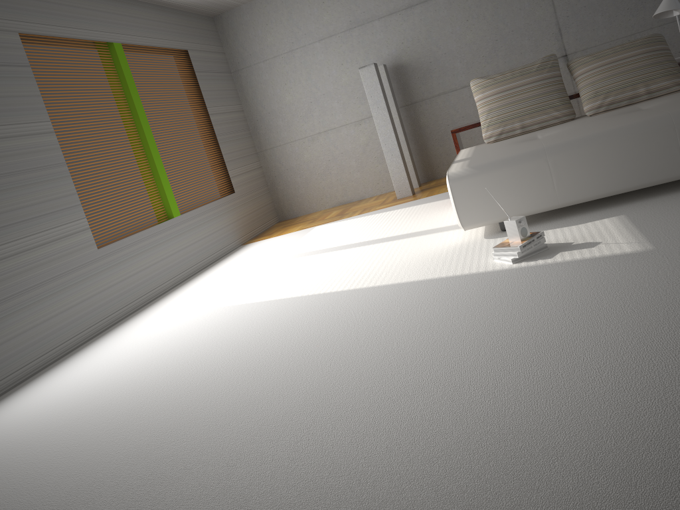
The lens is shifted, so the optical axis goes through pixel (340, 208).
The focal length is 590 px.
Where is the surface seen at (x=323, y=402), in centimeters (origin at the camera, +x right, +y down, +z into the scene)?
(-7, 78, 236)

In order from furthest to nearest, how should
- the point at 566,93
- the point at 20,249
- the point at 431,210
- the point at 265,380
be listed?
1. the point at 431,210
2. the point at 566,93
3. the point at 20,249
4. the point at 265,380

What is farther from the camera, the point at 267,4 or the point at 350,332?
the point at 267,4

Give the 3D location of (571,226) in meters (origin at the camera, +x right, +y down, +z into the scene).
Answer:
(1.49, 0.12, 3.78)

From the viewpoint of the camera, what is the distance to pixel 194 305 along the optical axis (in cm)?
489

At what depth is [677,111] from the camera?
369 cm

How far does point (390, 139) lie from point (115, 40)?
3.28m

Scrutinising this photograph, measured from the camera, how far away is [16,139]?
462cm

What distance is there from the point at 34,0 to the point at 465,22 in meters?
5.00

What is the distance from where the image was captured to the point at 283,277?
4.90m

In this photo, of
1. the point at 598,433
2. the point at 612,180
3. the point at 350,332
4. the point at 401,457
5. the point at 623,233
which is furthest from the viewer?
the point at 612,180

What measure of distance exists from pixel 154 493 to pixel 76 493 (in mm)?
413

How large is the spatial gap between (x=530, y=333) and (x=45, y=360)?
11.8 feet

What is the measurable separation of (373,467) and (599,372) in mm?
812

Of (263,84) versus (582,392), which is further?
(263,84)

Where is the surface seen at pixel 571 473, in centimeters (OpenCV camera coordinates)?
(60, 69, 151)

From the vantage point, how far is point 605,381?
1885 mm

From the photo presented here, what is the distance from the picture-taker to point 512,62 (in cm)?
757

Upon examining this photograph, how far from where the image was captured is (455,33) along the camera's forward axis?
25.2 feet

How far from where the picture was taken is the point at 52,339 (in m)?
4.47

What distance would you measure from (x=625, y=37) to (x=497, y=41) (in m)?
1.51

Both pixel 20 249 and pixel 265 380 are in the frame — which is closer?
pixel 265 380

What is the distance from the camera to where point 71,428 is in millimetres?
2945
